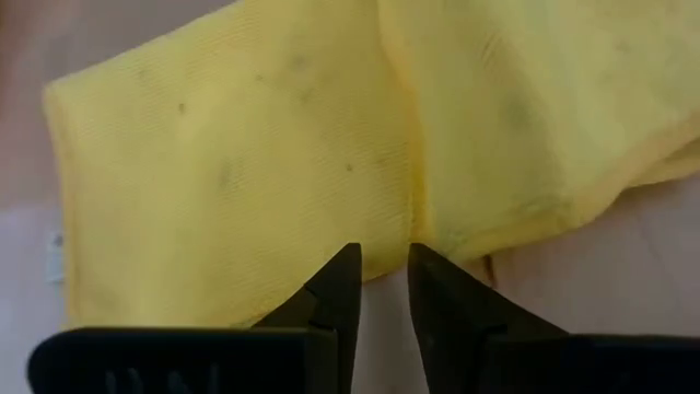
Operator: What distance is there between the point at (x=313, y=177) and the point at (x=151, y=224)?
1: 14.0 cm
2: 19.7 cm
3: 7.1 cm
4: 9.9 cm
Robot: 3
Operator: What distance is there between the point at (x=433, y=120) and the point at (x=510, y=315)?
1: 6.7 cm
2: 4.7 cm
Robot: 1
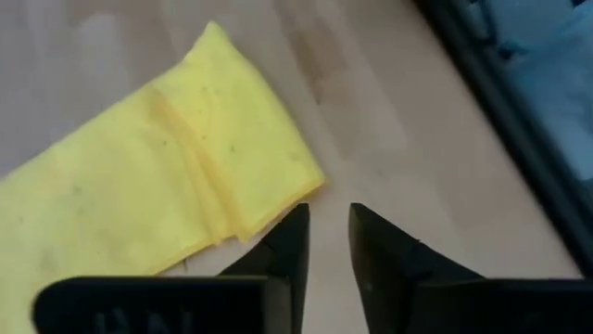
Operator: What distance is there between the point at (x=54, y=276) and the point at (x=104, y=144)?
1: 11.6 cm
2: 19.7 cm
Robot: 1
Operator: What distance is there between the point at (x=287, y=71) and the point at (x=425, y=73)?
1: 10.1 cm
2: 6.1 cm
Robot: 1
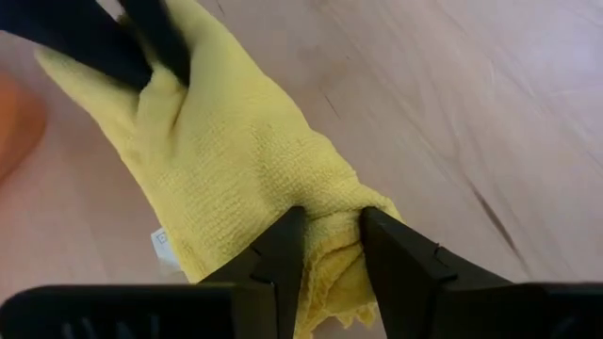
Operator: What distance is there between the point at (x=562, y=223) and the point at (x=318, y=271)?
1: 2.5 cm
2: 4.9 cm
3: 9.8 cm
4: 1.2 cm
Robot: 3
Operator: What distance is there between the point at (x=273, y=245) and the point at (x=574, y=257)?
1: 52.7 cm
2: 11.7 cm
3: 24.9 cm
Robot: 2
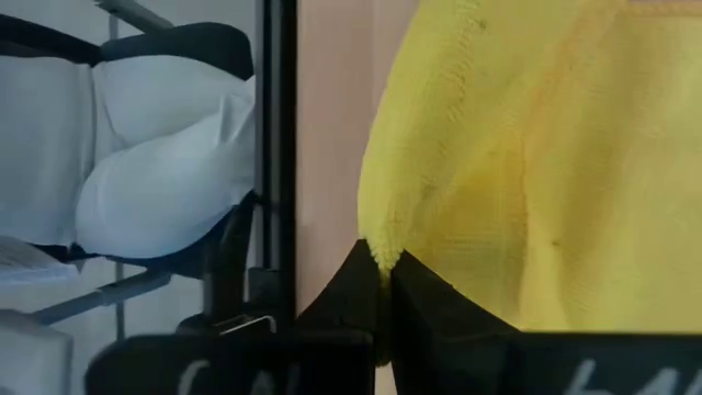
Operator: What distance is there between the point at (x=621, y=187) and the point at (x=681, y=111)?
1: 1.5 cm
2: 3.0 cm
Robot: 2
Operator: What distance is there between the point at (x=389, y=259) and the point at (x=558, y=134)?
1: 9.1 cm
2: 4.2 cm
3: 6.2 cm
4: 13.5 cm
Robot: 1
